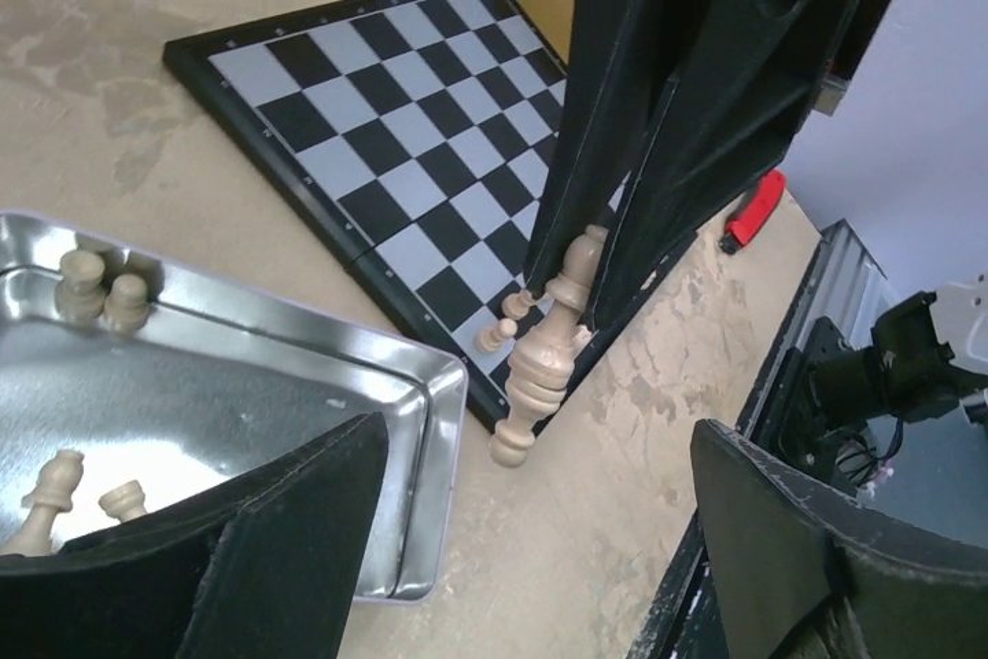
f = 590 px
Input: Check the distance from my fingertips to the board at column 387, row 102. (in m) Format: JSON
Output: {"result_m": 0.296}
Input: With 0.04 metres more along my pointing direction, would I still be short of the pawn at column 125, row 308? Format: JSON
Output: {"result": true}
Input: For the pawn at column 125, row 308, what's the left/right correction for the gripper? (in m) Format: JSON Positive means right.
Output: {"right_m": -0.178}
